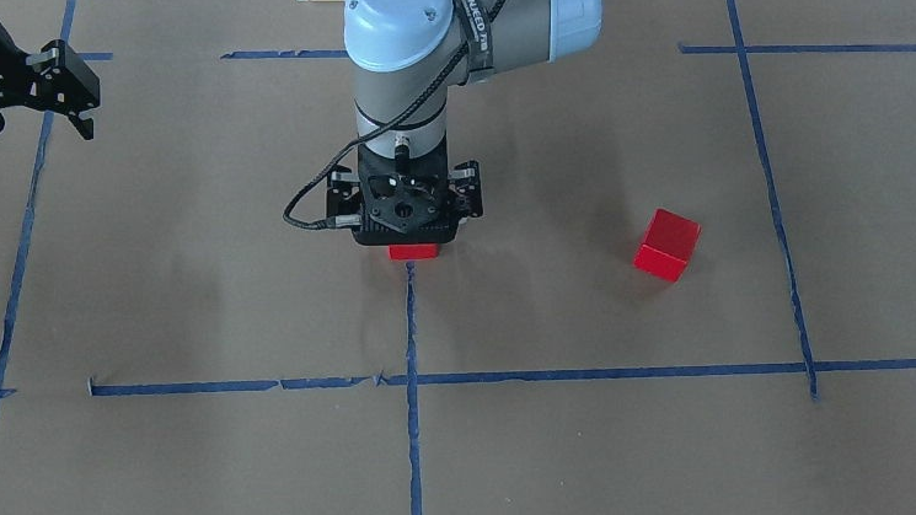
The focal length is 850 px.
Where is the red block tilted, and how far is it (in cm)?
(665, 251), 84.9 cm
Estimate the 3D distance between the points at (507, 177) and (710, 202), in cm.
22.5
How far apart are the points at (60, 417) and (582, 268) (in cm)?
53.4
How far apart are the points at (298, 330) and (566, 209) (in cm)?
31.3
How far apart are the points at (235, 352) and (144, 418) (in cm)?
10.4
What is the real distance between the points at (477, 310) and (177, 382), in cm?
30.3
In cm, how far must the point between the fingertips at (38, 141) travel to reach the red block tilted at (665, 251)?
59.4
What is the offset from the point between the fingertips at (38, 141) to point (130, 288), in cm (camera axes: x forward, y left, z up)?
10.6, -4.0, -13.1
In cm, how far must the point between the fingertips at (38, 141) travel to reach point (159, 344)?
22.0
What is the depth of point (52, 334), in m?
0.84
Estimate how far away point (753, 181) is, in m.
0.95
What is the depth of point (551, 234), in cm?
91.2
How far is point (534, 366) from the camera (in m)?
0.85
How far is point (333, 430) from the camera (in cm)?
81.3
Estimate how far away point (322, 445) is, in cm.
80.8
